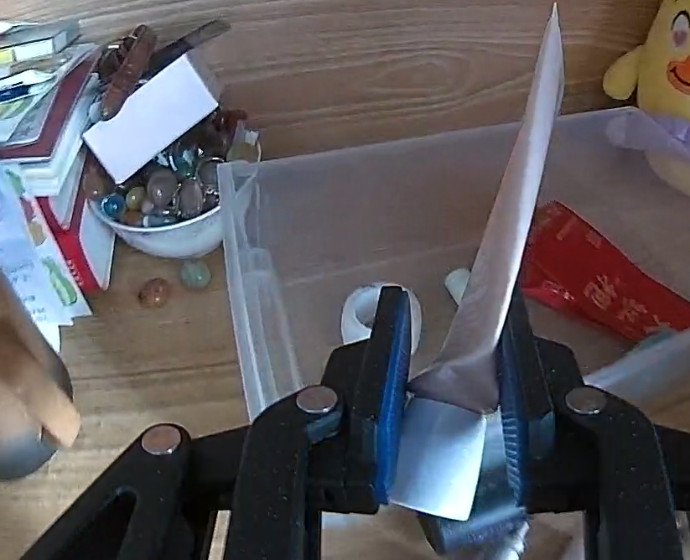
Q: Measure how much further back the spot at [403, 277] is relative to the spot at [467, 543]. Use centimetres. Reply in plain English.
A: That's about 11.7 centimetres.
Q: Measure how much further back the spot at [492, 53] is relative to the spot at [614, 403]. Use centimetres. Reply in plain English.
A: That's about 25.9 centimetres.
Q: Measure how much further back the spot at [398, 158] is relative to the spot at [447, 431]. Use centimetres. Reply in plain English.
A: That's about 15.5 centimetres.
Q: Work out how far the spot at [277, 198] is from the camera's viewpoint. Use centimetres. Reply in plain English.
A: Its depth is about 26.2 centimetres.
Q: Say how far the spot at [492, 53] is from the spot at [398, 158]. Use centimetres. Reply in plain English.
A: Somewhere around 14.5 centimetres.
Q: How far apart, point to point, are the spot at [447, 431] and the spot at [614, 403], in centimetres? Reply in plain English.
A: They're about 3.9 centimetres apart.
